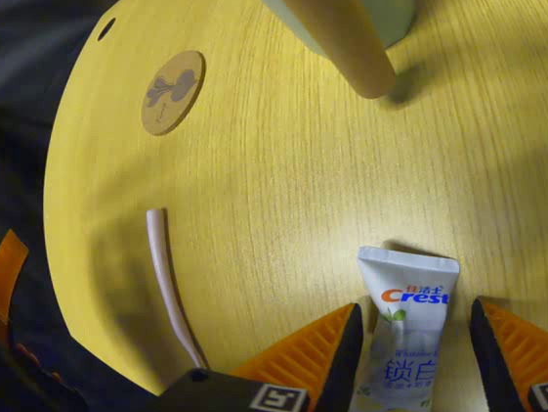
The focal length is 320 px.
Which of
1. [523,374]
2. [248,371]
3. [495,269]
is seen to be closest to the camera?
[523,374]

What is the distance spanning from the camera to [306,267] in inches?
6.87

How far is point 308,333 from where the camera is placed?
12.2cm

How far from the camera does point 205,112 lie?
0.230m

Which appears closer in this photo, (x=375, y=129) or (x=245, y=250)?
(x=375, y=129)

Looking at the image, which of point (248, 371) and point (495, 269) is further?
point (495, 269)

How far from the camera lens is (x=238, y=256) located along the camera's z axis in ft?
0.662

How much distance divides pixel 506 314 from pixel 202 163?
21.2 cm

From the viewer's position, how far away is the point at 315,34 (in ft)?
0.308

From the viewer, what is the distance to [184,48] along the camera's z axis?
264mm

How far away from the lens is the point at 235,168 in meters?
0.207

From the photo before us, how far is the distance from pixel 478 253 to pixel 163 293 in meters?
0.225

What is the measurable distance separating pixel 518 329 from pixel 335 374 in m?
0.073

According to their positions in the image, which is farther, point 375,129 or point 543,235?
point 375,129

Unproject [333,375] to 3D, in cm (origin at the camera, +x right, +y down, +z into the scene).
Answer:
(1.3, 6.3, 9.0)

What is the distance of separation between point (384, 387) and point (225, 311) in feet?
0.415

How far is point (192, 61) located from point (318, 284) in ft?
0.744

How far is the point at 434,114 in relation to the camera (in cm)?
13.8

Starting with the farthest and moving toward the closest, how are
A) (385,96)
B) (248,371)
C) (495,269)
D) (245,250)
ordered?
(245,250) > (385,96) > (495,269) > (248,371)

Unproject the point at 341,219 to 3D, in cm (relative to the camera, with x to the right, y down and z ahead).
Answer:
(3.5, 0.8, 16.4)

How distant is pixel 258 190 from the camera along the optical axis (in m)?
0.195

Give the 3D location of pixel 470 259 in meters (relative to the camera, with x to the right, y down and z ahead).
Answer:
(0.090, 0.031, 0.125)

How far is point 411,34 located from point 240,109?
125 mm
